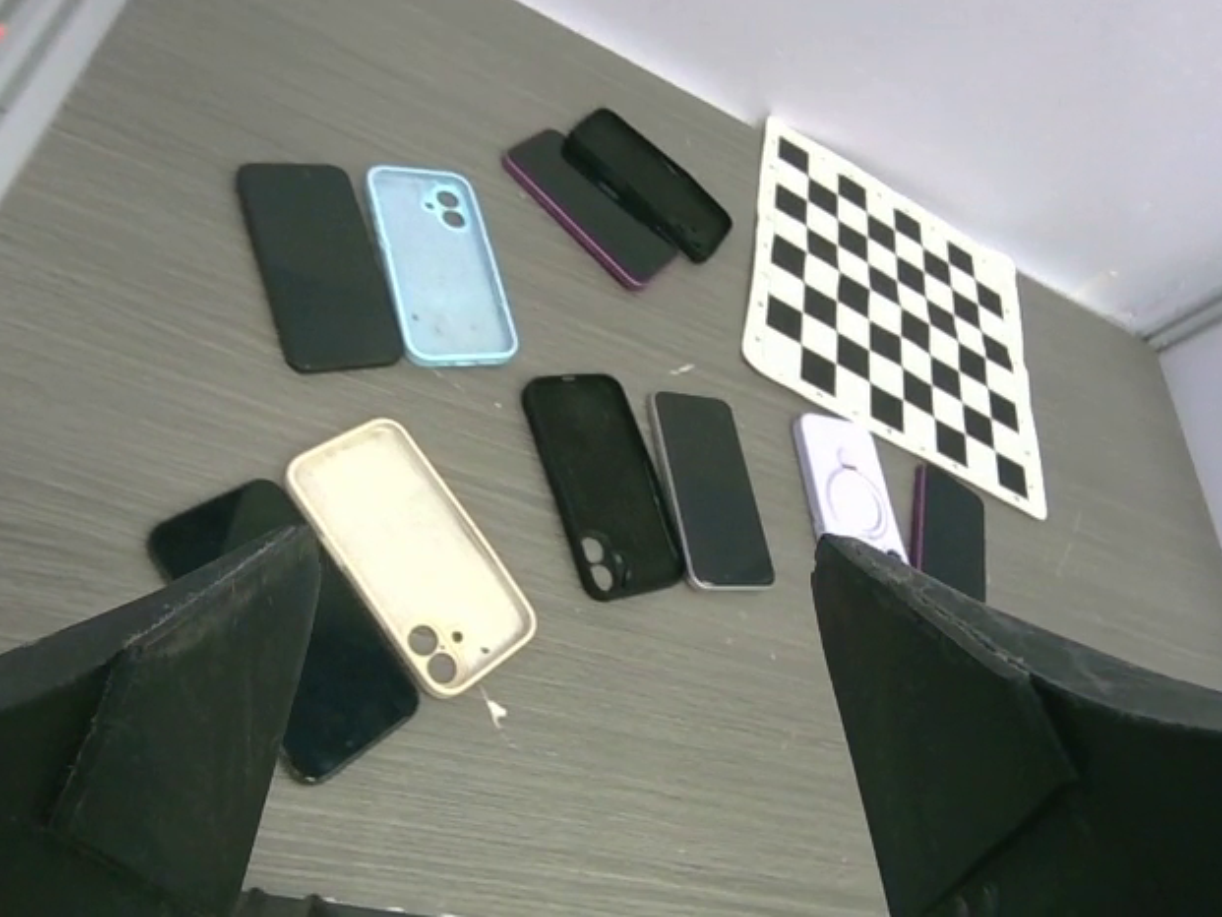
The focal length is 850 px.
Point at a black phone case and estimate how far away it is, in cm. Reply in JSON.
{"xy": [593, 453], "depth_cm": 55.2}
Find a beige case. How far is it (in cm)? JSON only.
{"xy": [408, 544], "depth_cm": 46.5}
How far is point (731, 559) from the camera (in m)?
0.562
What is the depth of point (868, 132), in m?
0.851
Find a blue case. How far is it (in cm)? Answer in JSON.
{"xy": [424, 207], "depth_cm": 57.6}
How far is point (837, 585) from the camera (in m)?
0.135
